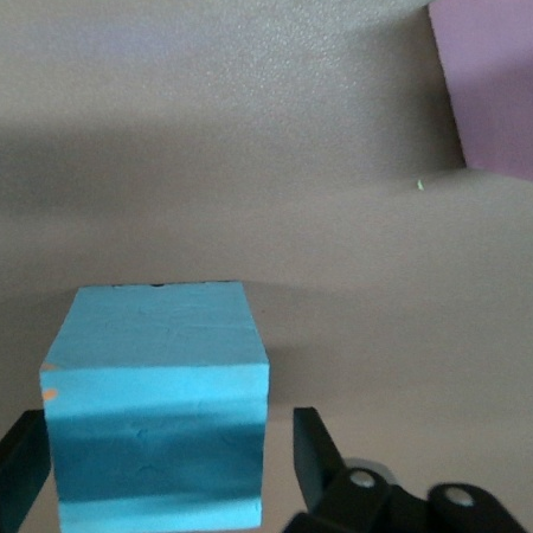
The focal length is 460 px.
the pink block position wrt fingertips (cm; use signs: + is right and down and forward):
+9.5, -12.4, -2.5
